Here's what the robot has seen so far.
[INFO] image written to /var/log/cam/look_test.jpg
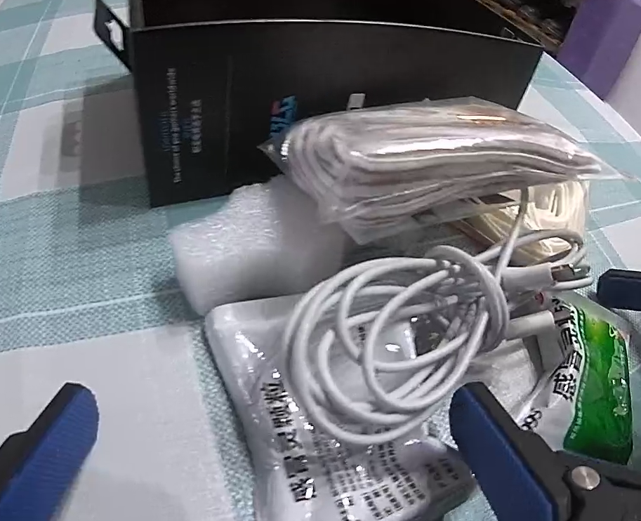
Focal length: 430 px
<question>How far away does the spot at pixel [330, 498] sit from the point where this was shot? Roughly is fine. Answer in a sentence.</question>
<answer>The z-distance from the camera to the spot at pixel [330, 498] is 0.10 m.</answer>
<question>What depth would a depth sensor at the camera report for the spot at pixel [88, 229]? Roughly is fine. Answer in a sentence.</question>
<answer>The depth of the spot at pixel [88, 229] is 0.15 m.</answer>
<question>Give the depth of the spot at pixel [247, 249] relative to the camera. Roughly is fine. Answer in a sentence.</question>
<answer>Measured from the camera, the spot at pixel [247, 249] is 0.12 m away.</answer>
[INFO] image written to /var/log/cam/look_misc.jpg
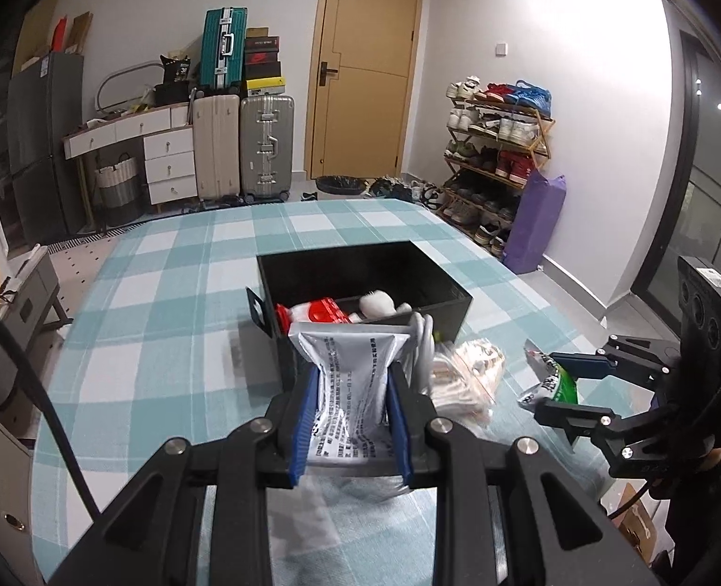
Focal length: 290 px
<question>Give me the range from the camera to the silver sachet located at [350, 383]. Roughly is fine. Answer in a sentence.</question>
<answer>The photo places the silver sachet located at [350, 383] at a depth of 0.12 m.</answer>
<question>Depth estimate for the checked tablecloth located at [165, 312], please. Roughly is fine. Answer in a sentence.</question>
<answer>In this image, the depth of the checked tablecloth located at [165, 312] is roughly 0.28 m.</answer>
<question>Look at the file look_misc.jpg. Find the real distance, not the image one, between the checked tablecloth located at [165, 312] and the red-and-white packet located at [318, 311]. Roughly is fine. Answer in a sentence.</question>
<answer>Taking depth into account, the checked tablecloth located at [165, 312] and the red-and-white packet located at [318, 311] are 0.19 m apart.</answer>
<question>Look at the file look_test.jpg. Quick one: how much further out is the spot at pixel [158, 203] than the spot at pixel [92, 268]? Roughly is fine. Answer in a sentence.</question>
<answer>The spot at pixel [158, 203] is farther from the camera than the spot at pixel [92, 268] by 0.02 m.</answer>
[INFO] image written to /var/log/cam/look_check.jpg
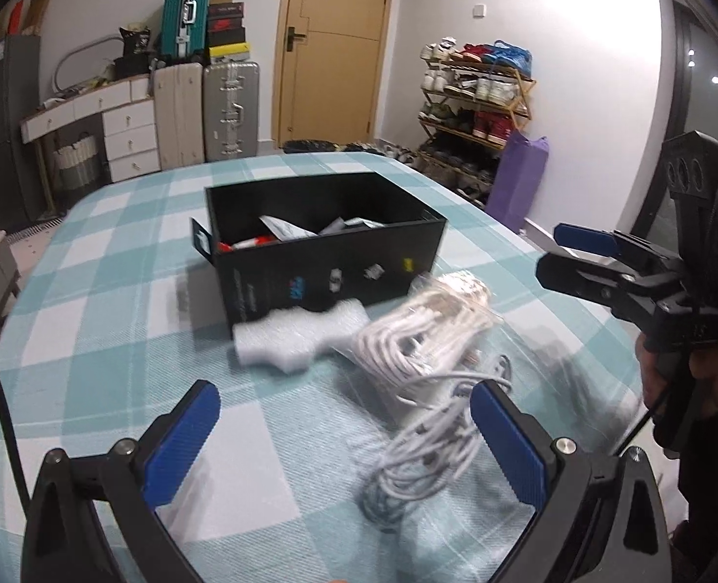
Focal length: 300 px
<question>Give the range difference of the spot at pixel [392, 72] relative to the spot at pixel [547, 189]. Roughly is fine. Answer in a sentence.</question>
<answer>The distance from the camera to the spot at pixel [392, 72] minus the distance to the spot at pixel [547, 189] comes out to 0.78 m.</answer>
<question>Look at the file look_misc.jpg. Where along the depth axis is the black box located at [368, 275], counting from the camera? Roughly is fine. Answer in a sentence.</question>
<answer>From the lens, the black box located at [368, 275] is about 0.33 m away.</answer>
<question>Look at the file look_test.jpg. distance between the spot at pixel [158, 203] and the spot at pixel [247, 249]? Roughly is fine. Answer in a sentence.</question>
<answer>The vector from the spot at pixel [158, 203] to the spot at pixel [247, 249] has a length of 0.06 m.</answer>
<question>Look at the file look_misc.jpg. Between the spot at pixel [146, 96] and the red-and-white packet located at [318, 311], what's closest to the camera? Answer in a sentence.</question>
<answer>The nearer to the camera, of the spot at pixel [146, 96] and the red-and-white packet located at [318, 311], is the red-and-white packet located at [318, 311].</answer>
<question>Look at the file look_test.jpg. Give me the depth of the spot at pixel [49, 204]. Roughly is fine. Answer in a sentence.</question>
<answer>Looking through the camera, the spot at pixel [49, 204] is about 0.15 m away.</answer>
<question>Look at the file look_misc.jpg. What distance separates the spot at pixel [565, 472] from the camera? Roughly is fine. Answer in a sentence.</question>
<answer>Looking through the camera, the spot at pixel [565, 472] is about 0.05 m away.</answer>
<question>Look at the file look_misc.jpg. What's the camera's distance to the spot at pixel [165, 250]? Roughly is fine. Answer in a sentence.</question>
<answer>The spot at pixel [165, 250] appears at a camera distance of 0.39 m.</answer>
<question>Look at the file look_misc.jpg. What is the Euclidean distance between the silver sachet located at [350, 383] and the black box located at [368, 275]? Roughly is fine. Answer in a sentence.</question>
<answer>Measured point to point, the silver sachet located at [350, 383] and the black box located at [368, 275] are 0.22 m apart.</answer>
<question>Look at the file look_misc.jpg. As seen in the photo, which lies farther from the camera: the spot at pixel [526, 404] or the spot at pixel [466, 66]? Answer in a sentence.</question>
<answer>Ranking the spot at pixel [526, 404] and the spot at pixel [466, 66] by depth, the farther comes out as the spot at pixel [466, 66].</answer>
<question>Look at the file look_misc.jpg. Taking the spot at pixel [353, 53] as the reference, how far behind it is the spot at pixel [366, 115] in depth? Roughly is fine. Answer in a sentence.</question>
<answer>Depth-wise, the spot at pixel [366, 115] exceeds the spot at pixel [353, 53] by 0.40 m.</answer>
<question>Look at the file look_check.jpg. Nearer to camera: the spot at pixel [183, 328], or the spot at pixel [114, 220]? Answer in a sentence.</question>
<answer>Between the spot at pixel [183, 328] and the spot at pixel [114, 220], the one more in the foreground is the spot at pixel [183, 328].</answer>
